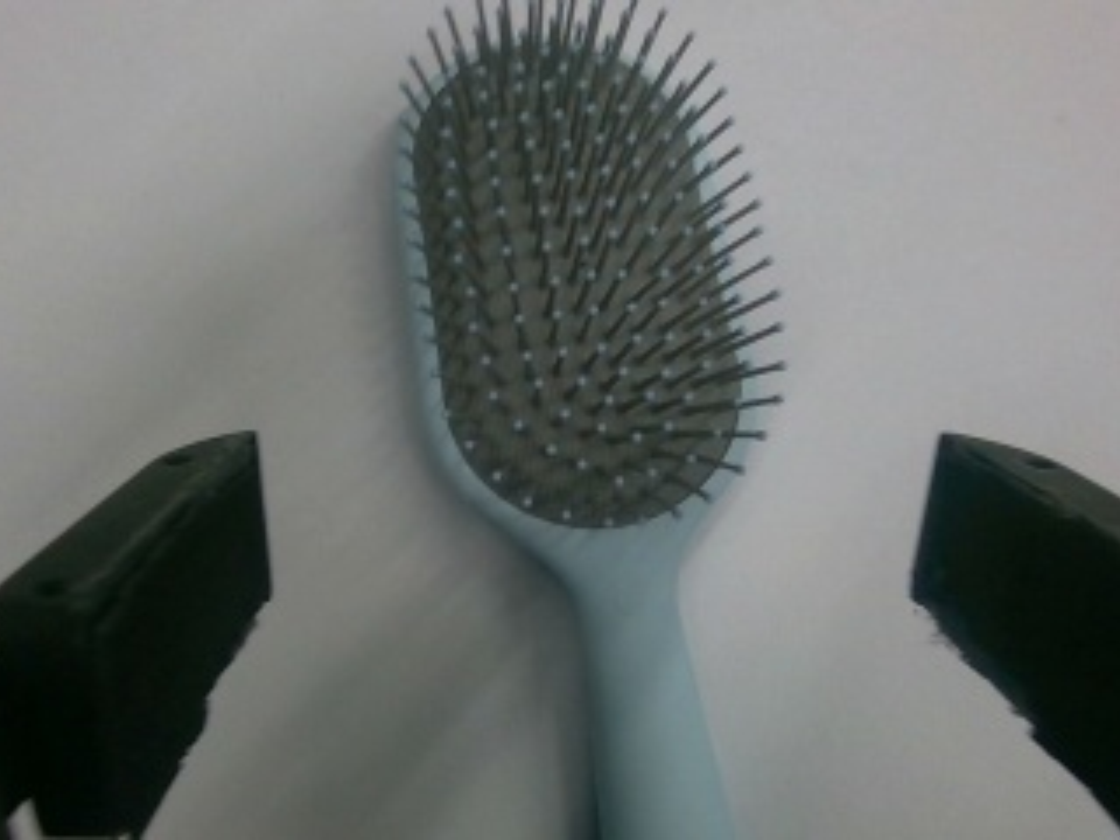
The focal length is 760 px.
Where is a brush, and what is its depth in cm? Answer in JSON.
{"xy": [593, 327], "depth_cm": 15.4}
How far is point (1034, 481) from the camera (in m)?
0.08
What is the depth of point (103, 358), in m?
0.17
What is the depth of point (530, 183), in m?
0.16
